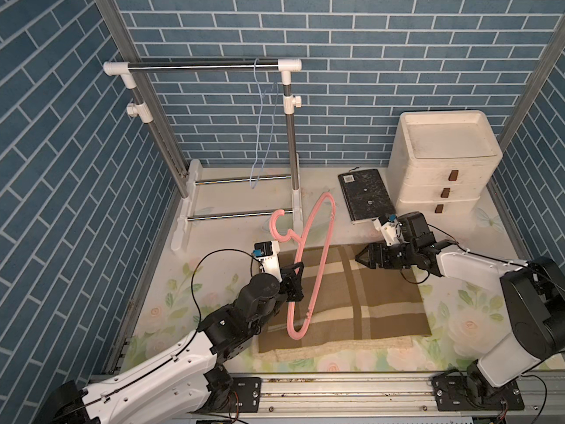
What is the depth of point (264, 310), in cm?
59.5
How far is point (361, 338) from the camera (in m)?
0.803
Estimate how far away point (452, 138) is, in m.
0.978
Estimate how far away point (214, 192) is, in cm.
114.9
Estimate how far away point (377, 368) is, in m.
0.793
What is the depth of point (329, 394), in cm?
76.4
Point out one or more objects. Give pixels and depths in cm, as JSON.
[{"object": "metal clothes rack", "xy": [188, 179], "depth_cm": 113.2}, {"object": "aluminium base rail", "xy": [273, 412], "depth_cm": 73.2}, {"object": "white drawer cabinet", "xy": [442, 162], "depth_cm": 90.4}]
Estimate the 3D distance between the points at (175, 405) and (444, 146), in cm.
90.8
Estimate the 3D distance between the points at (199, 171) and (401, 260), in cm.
79.9
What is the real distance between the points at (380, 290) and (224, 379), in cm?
44.3
